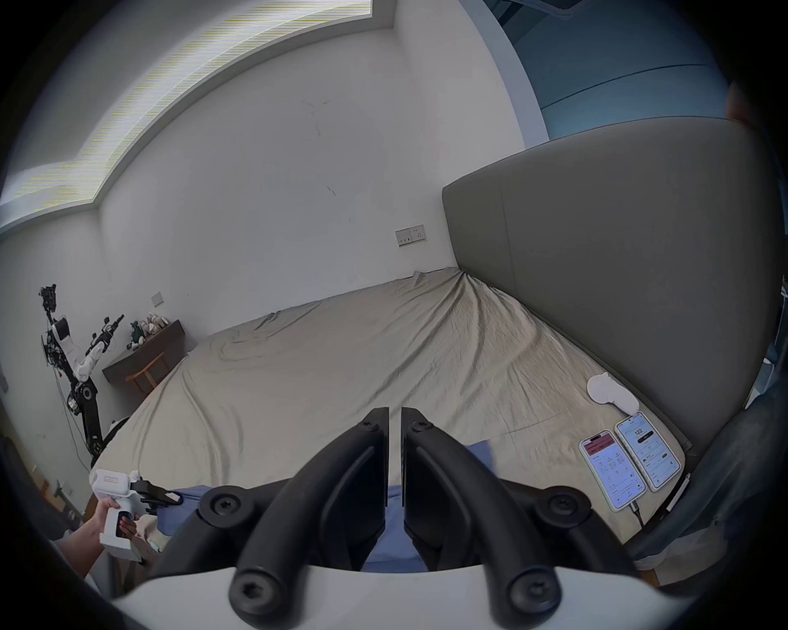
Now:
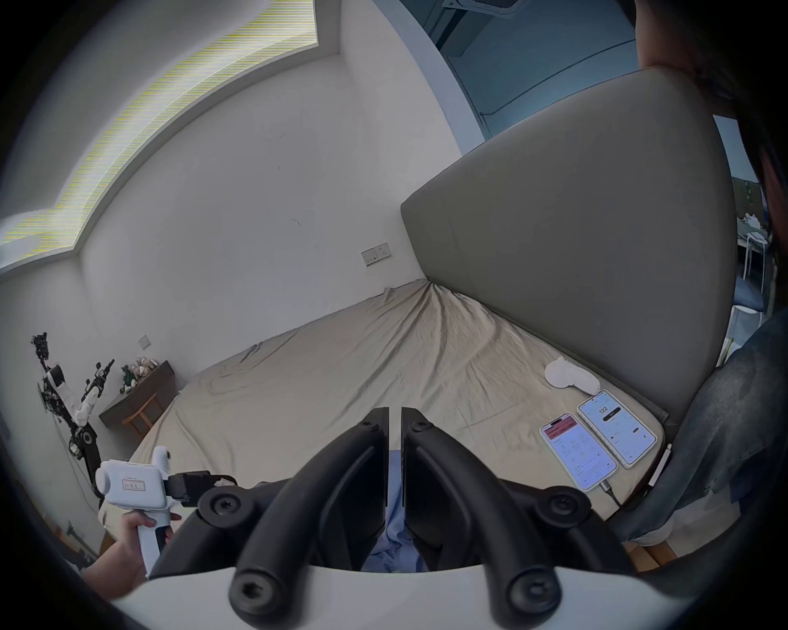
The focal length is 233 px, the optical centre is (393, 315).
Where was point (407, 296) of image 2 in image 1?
[439, 283]
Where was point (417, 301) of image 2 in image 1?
[450, 290]
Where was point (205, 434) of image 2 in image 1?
[211, 403]
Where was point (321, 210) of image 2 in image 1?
[359, 183]
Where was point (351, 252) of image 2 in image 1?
[385, 230]
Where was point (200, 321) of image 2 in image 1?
[217, 283]
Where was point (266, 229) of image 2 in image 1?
[299, 196]
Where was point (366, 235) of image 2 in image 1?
[403, 214]
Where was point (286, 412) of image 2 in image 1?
[305, 391]
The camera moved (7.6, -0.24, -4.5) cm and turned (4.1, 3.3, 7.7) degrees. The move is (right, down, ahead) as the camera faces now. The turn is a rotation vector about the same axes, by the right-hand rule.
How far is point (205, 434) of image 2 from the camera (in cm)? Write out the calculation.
Same point in image 1: (211, 403)
Lens distortion: too large to triangulate
Depth ~ 62.5 cm
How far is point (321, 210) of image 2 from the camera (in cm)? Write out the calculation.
Same point in image 1: (359, 183)
Lens distortion: too large to triangulate
Depth ~ 132.8 cm
